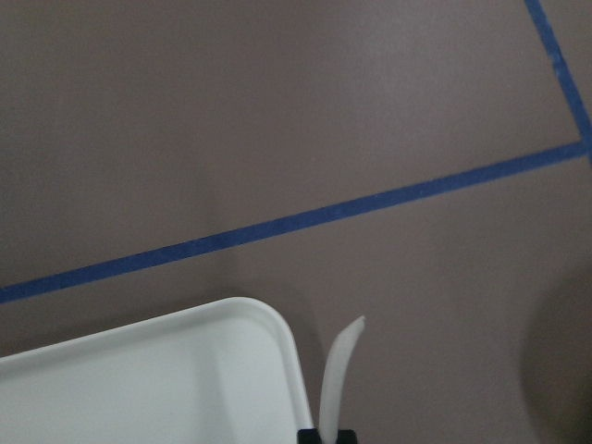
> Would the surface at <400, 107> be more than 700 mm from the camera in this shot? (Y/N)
N
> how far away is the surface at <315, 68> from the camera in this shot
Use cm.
28.1 cm
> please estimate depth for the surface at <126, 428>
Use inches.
9.6 in
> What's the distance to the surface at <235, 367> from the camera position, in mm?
249 mm
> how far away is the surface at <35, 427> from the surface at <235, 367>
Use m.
0.118 m
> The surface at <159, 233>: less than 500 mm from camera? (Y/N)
Y
